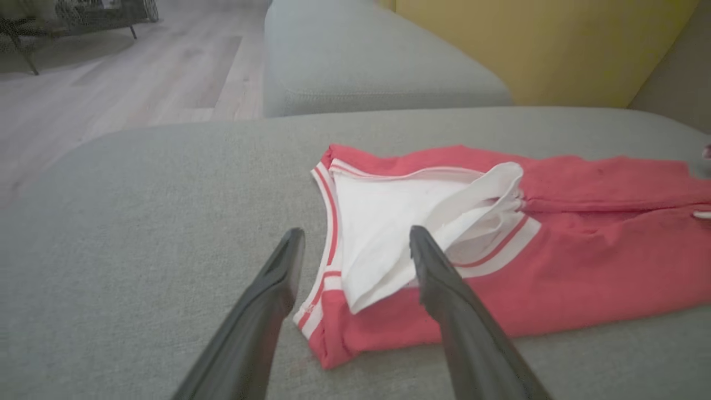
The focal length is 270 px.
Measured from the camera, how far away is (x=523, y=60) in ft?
2.045

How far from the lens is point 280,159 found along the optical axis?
278 mm

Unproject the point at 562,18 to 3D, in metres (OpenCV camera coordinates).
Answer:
(0.428, -0.353, 0.527)

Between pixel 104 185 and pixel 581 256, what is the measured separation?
40.4 cm

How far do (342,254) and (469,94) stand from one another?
0.545 m

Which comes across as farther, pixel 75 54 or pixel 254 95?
pixel 75 54

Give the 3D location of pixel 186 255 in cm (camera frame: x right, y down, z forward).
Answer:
(-11.9, 4.6, 18.9)

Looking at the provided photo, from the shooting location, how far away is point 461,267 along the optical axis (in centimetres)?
16.9

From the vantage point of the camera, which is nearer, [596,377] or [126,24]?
[596,377]

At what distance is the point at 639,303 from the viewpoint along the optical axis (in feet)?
0.569

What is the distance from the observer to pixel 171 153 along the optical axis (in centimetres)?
28.4

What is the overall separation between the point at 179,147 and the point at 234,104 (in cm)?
98.2

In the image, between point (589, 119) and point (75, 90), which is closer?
point (589, 119)

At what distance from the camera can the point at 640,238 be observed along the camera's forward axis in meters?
0.199

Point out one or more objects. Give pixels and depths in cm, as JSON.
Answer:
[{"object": "yellow wall", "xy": [544, 45], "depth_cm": 57.1}]

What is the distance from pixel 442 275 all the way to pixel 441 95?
1.842ft

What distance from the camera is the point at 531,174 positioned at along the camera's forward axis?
0.250m

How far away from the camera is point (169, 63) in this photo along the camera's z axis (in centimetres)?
147.9
